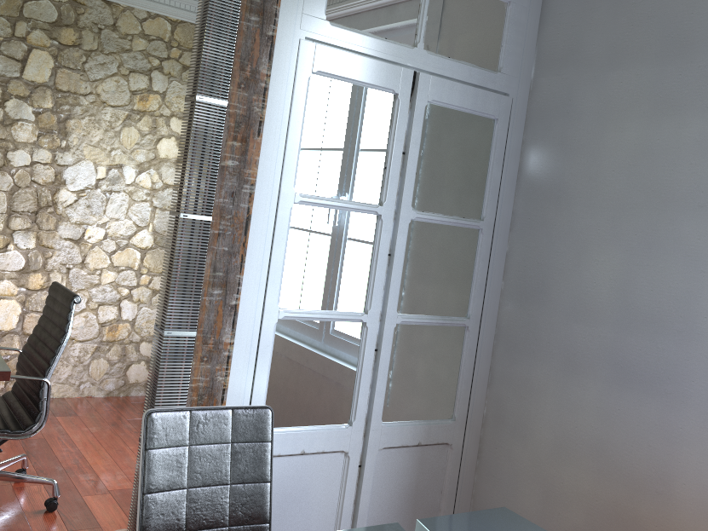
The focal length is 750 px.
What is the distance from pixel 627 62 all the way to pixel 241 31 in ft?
4.95

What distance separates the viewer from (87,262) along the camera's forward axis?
529 centimetres

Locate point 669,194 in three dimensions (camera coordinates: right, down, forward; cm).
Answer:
(115, -26, 275)

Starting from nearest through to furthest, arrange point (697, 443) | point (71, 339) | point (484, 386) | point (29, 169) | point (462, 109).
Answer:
1. point (697, 443)
2. point (462, 109)
3. point (484, 386)
4. point (29, 169)
5. point (71, 339)

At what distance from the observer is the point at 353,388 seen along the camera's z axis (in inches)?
120

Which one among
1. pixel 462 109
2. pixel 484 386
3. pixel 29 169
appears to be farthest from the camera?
pixel 29 169

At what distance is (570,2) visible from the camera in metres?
3.18

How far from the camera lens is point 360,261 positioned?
2.98 metres

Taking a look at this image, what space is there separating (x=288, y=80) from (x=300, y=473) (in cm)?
149

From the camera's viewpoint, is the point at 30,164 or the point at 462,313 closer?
the point at 462,313

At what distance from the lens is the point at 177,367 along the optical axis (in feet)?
8.53

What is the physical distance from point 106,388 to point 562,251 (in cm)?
367

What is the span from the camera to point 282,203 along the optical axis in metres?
2.73

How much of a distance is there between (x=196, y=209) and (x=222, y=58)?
20.4 inches

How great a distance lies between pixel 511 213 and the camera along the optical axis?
11.1ft

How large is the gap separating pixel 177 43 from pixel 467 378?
344 centimetres

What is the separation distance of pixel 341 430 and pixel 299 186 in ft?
3.23

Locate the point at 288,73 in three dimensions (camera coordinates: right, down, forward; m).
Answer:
(-0.24, -0.69, 2.67)

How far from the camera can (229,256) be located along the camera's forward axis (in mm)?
2638

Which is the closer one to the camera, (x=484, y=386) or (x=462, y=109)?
(x=462, y=109)

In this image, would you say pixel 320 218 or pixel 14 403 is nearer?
pixel 320 218

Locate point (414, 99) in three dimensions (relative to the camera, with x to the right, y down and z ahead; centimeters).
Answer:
(24, -67, 301)

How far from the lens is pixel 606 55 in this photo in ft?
9.88
